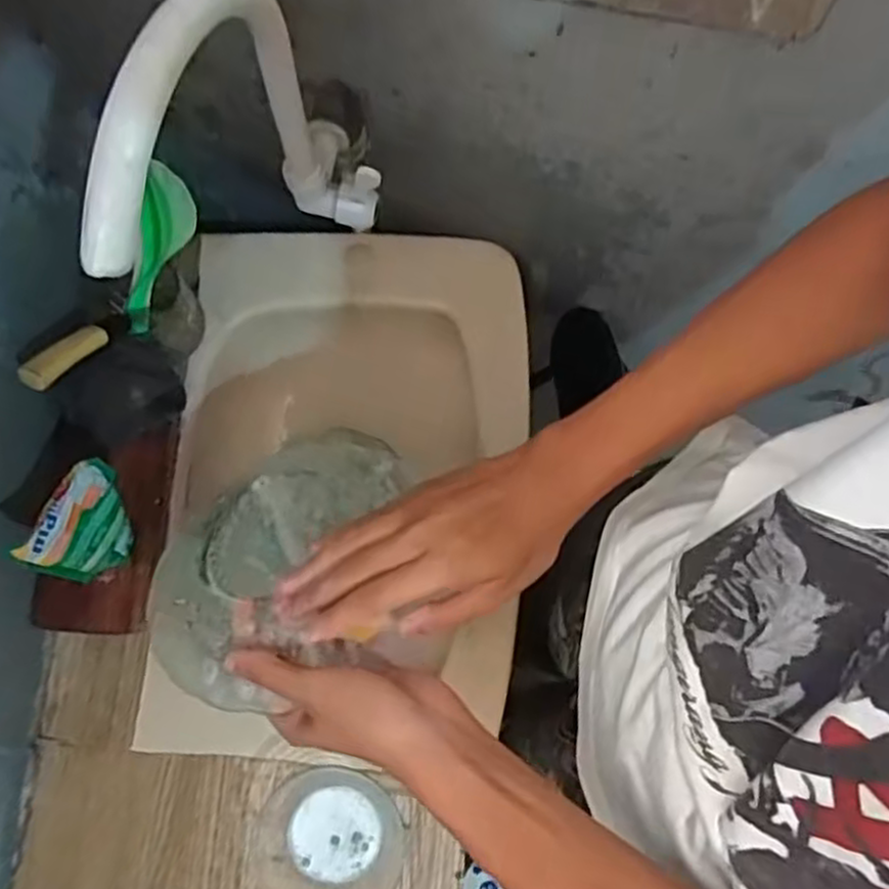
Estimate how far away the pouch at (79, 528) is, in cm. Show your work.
Opposite edges: (109, 465), (36, 572)
Physical span ~ 10.5 cm
Span in the image = sqrt((109 - 36)**2 + (572 - 465)**2) = 130 px
Focal length ~ 760 px
Depth = focal length * physical span / span in the image = 760 * 10.5 / 130 = 61.4 cm
